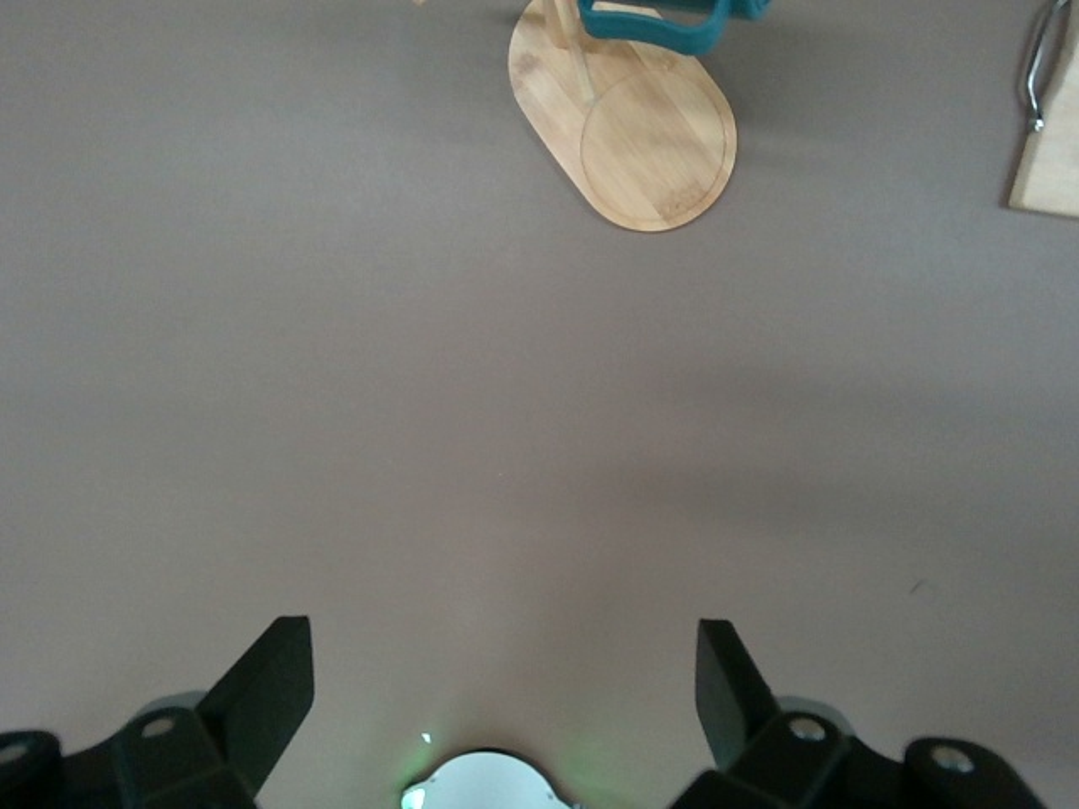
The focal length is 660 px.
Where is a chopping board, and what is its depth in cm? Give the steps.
Pixel: (631, 117)
Opposite edges: (510, 84), (730, 170)
Size in the image = √((730 − 510)² + (170 − 84)²) = 236 px
Actual size ≈ 19.6 cm
Depth = focal length × actual size / size in the image = 660 × 19.6 / 236 = 54.8 cm
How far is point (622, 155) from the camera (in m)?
0.55
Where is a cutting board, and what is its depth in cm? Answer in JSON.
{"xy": [1047, 181], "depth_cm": 52.7}
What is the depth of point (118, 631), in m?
0.69
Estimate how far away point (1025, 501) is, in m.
0.60
